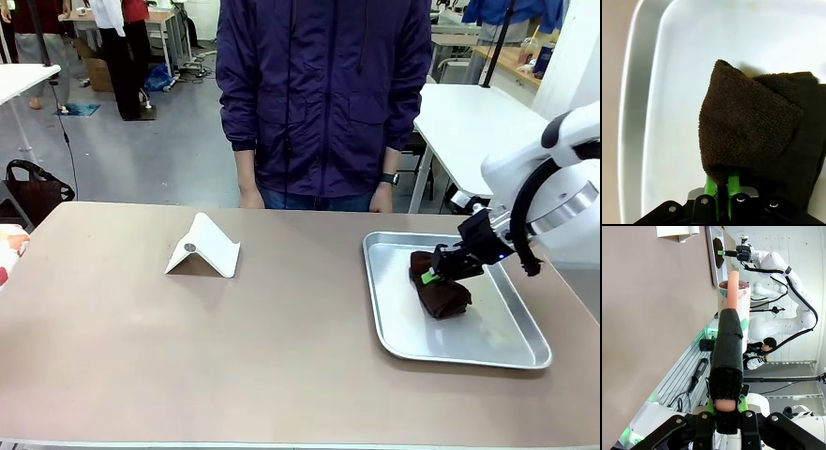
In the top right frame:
Is the tray floor located at <702, 40> nearer the camera than the folded cloth located at <762, 126>, or is it the reverse?
The folded cloth is nearer the lens.

Need depth of the spot at <680, 45> from the camera.
Maybe 188 mm.

Which is further into the scene, the spot at <638, 173> or the spot at <611, 162>?
The spot at <611, 162> is more distant.

Is it the spot at <661, 33> or the spot at <822, 93> that's farther from the camera?
The more distant is the spot at <661, 33>.

I need to know which is nearer the camera, the spot at <638, 149> or the spot at <819, 67>.
That would be the spot at <819, 67>.

Distance of the tray floor located at <702, 40> relative to the folded cloth located at <762, 126>?
Around 96 mm, point to point.

